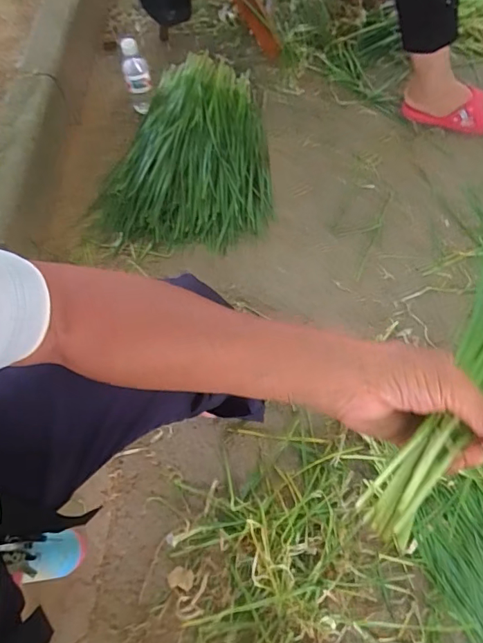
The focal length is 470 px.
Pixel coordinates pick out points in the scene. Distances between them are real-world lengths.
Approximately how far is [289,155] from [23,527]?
3.058ft

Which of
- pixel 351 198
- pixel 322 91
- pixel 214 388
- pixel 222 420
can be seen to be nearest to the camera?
pixel 214 388

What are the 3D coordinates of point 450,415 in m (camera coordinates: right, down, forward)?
(0.143, 0.065, 0.323)

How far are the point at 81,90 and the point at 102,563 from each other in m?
1.09

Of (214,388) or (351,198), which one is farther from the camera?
(351,198)

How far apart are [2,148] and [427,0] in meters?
0.93

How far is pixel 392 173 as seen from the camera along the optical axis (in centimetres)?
107.4

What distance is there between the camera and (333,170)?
1.08m

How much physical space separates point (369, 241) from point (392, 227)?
60 mm

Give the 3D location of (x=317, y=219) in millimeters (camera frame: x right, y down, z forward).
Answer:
(168, -224, 1036)

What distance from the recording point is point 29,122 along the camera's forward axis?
0.96m

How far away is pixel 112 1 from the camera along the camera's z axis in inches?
48.85

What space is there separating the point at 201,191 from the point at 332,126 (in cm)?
37.8

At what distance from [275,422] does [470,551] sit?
1.199 ft

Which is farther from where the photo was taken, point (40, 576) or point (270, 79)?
point (270, 79)

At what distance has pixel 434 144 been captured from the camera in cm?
109.5

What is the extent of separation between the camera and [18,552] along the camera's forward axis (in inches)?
18.19

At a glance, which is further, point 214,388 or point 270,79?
point 270,79

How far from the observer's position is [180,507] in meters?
0.81

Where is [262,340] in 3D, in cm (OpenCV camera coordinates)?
(1.5, 1.4, 34.3)

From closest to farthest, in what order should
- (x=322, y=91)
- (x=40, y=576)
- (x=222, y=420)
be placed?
(x=40, y=576), (x=222, y=420), (x=322, y=91)

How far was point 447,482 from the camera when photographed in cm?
76.4

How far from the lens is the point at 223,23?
49.83 inches
